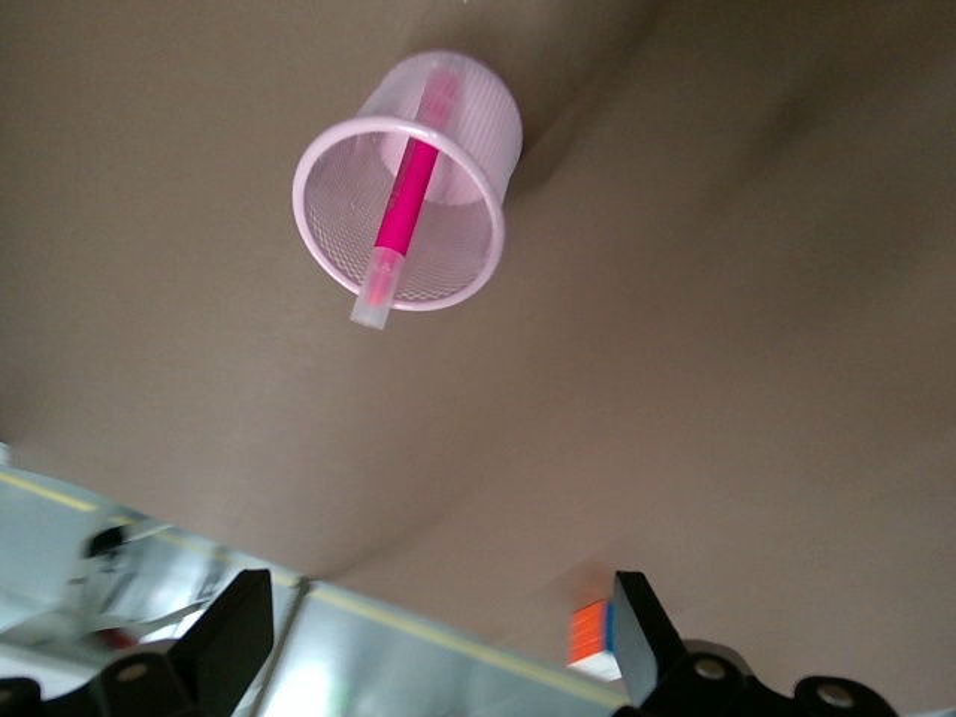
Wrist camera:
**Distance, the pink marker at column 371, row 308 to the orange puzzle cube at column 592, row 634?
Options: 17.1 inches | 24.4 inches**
24.4 inches

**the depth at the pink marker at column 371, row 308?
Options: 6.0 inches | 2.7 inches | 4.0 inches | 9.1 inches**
9.1 inches

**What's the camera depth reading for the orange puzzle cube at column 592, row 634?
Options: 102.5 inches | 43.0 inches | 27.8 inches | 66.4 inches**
27.8 inches

